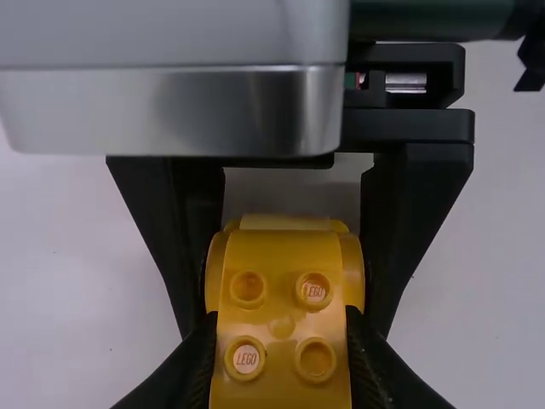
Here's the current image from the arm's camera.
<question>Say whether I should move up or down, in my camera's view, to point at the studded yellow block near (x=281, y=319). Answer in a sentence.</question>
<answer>That's a move up.</answer>
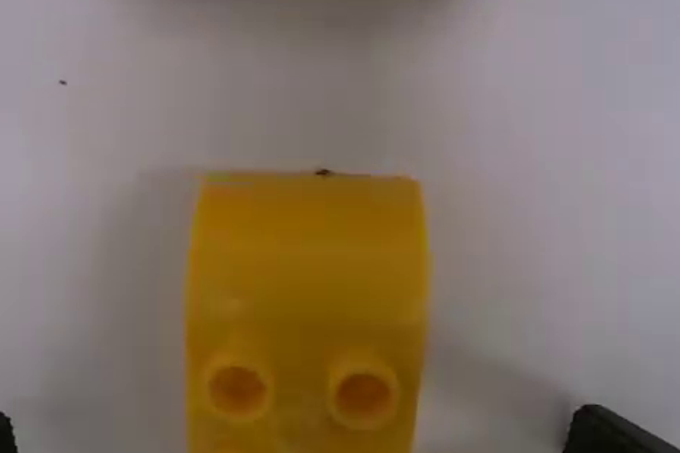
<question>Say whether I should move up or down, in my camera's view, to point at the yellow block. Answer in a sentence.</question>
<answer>That's a move up.</answer>
